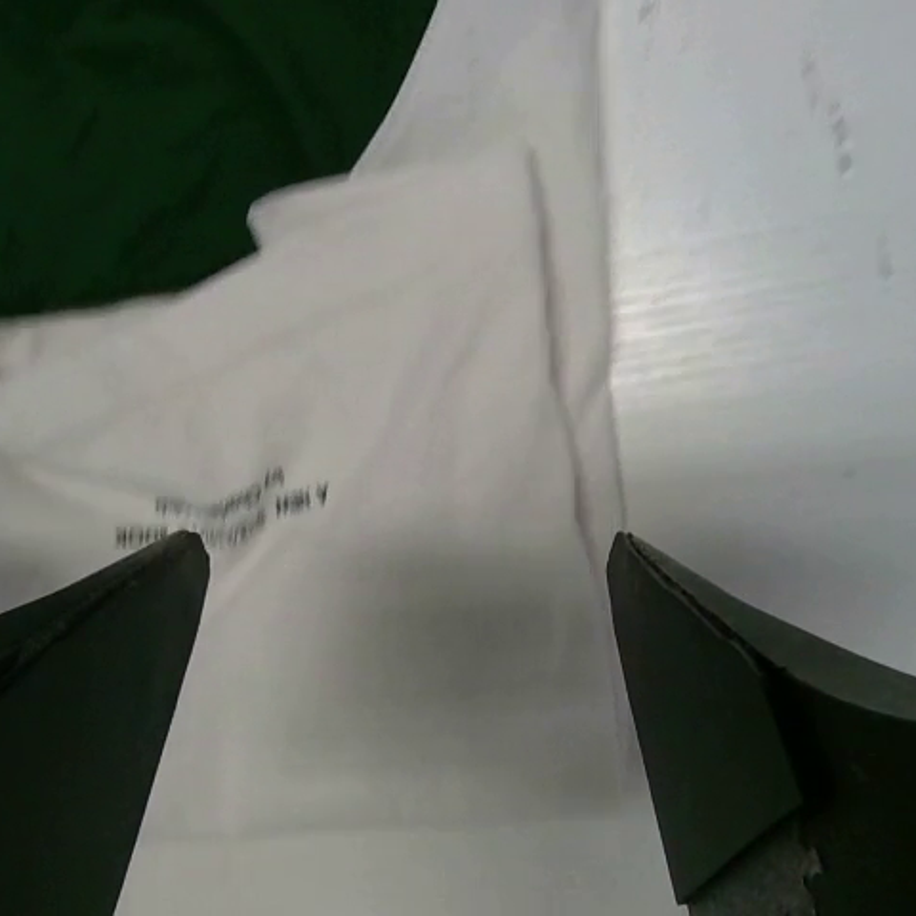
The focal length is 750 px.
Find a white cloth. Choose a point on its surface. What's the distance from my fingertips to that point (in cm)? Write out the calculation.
Where the fingertips would meet: pixel (405, 552), depth ≈ 14.9 cm
White cloth: pixel (342, 409), depth ≈ 25.2 cm
Forward = object depth - fingertip depth = 25.2 - 14.9 = 10.3 cm
Right of the fingertips ≈ -2.6 cm
Down from the fingertips ≈ -3.7 cm
Straight-line distance = √(forward² + right² + down²) = √(10.3² + (-2.6)² + (-3.7)²) = 11.2 cm
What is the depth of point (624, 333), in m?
0.228
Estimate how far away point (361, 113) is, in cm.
23.9
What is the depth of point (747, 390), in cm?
22.1
